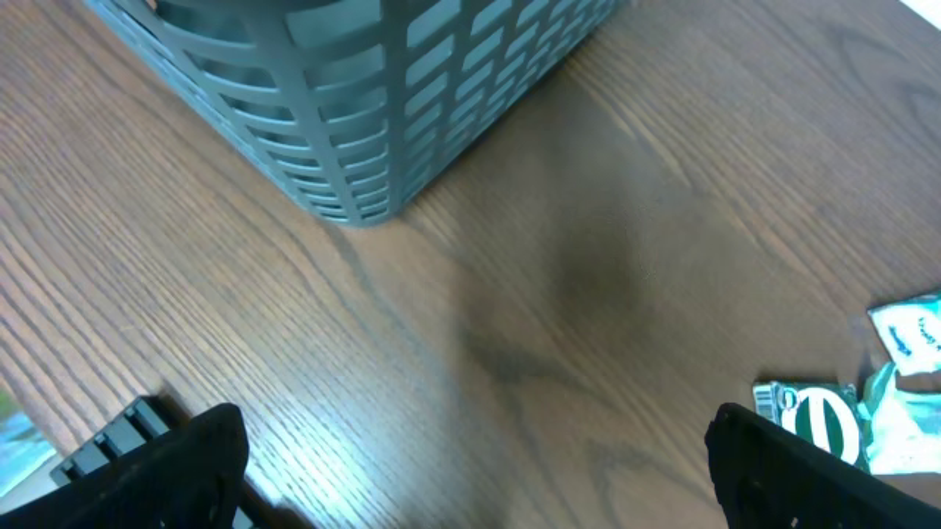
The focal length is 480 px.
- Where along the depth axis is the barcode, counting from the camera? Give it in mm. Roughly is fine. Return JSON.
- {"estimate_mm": 338}
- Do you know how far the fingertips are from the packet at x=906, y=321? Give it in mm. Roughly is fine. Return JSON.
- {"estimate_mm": 419}
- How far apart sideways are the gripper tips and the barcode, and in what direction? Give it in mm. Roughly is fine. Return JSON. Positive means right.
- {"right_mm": 206}
